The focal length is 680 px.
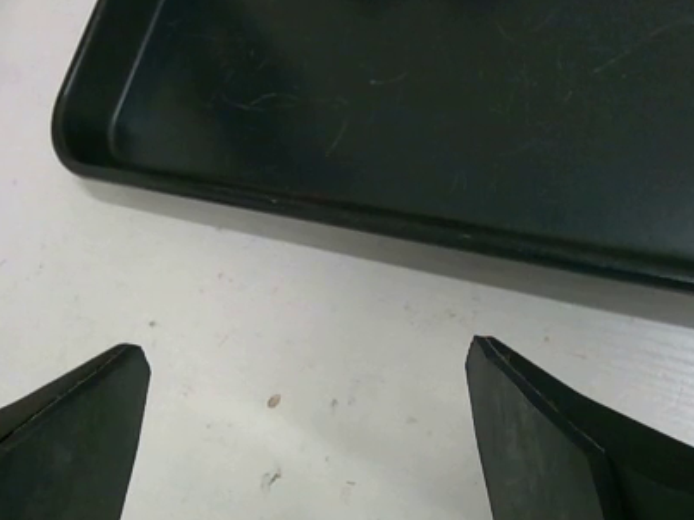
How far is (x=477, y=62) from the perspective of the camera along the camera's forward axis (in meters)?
0.254

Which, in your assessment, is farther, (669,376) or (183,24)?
(183,24)

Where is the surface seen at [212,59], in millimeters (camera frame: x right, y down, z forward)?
(-63, -94, 315)

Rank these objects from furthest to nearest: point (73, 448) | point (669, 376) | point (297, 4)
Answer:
point (297, 4) > point (669, 376) > point (73, 448)

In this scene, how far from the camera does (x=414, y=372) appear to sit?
9.03 inches

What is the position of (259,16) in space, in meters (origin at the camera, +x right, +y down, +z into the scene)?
(-0.041, -0.112, 0.311)

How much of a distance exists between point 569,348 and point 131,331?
179mm

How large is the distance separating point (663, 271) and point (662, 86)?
0.069m

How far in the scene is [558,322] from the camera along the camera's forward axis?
21.4 cm

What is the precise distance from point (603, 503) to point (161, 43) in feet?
1.036

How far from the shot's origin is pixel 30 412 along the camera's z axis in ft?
0.327

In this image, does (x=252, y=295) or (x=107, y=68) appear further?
(x=107, y=68)

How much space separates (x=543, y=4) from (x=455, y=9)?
0.111ft

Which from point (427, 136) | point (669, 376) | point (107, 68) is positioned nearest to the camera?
point (669, 376)

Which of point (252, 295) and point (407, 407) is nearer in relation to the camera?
point (407, 407)

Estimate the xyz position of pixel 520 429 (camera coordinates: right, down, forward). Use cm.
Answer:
(2.8, 2.7, 10.9)

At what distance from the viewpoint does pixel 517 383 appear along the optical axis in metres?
0.113

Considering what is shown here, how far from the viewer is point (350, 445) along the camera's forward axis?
9.11 inches

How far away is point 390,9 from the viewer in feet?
0.918

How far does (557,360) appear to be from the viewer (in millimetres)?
211

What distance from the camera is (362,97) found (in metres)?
0.272

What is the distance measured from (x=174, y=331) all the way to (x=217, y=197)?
0.195 feet

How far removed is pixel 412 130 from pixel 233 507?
154 millimetres
